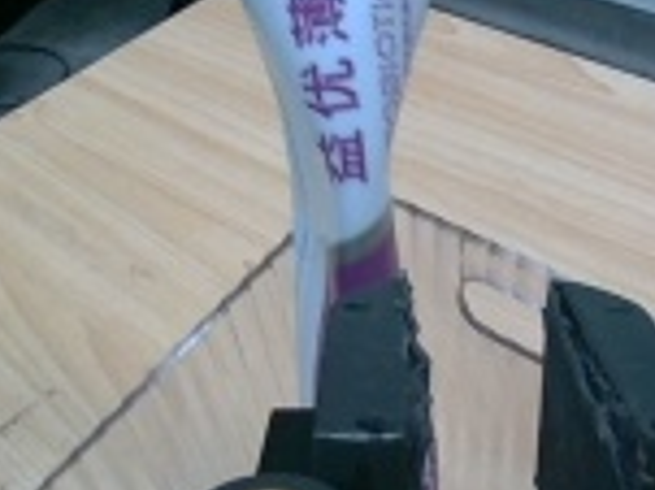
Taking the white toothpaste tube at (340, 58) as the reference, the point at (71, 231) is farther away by 237 mm.
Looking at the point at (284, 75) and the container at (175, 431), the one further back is the container at (175, 431).
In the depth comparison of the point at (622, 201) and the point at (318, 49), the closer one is the point at (318, 49).
